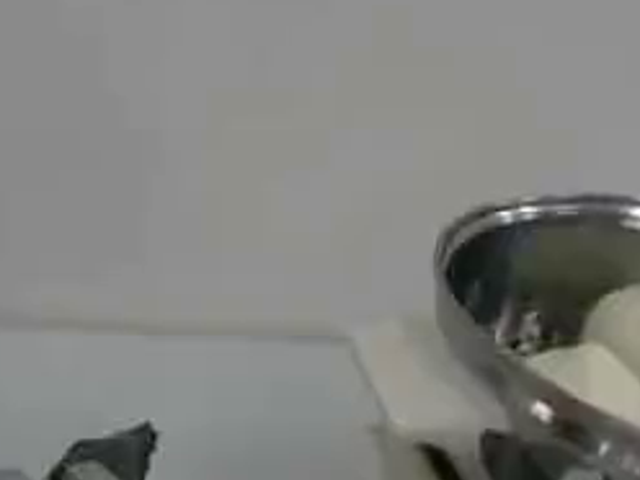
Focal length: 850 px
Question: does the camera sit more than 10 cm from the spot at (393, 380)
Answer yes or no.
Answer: Yes.

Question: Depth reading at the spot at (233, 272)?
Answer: I'd estimate 74.0 cm.

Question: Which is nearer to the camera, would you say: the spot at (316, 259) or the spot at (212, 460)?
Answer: Looks like the spot at (212, 460).

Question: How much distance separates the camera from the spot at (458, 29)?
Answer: 66.8 cm from the camera.

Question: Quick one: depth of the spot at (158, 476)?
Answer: It's 58.1 cm away.

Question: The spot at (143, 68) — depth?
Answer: Its depth is about 66.7 cm.

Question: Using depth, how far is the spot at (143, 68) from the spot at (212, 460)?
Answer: 30.6 cm

